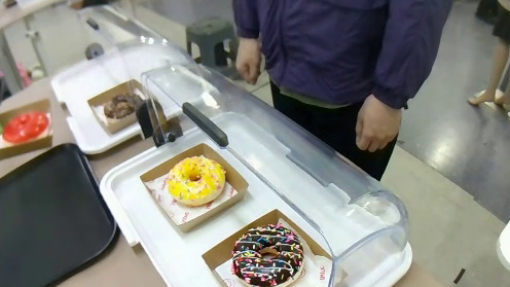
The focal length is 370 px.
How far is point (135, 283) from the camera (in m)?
0.494
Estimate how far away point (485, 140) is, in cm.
187.7
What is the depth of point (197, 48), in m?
2.601
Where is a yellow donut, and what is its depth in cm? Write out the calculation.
Location: (197, 179)
Endpoints: (169, 181), (224, 181)
Size in pixels = 224 - 169 = 55 px
Actual size ~ 9.0 cm
Depth = focal length * actual size / size in pixels = 370 * 9.0 / 55 = 60.5 cm
